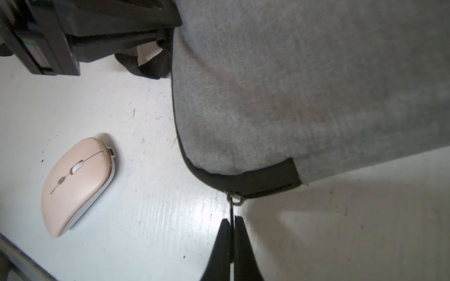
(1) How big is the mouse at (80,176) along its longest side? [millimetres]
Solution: Approximately 98 mm
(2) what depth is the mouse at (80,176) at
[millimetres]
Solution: Approximately 156 mm
